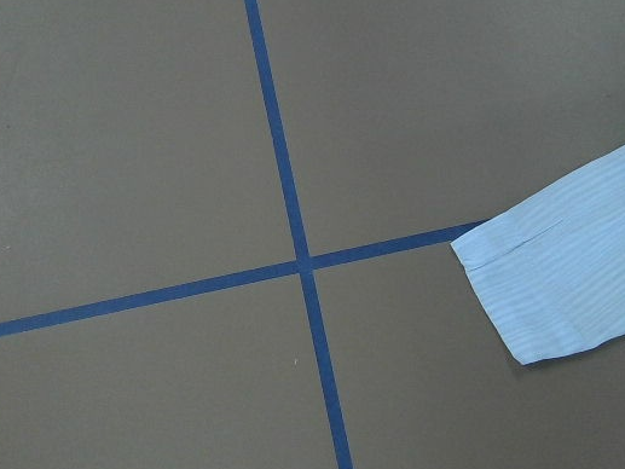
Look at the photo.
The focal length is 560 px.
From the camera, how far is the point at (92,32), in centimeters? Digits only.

47.2

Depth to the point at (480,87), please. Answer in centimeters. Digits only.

43.9

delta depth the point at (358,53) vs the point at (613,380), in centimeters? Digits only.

6.5

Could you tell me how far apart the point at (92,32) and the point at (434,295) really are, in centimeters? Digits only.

35.0

